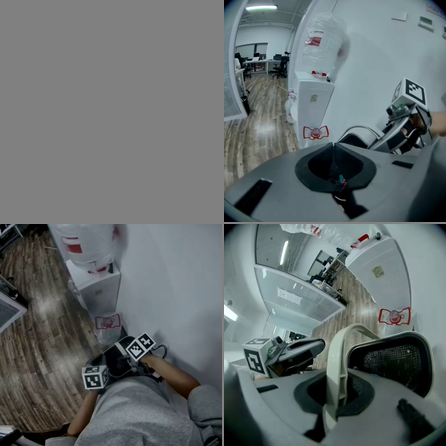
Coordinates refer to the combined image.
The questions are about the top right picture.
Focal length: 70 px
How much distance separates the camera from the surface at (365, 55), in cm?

30.1 centimetres

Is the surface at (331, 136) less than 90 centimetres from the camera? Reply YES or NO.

YES

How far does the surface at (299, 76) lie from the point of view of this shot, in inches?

14.5 inches

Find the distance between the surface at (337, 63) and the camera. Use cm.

46.5 centimetres

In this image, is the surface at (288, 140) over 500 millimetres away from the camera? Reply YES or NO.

YES

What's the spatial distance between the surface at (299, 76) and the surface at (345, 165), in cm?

48.8 centimetres

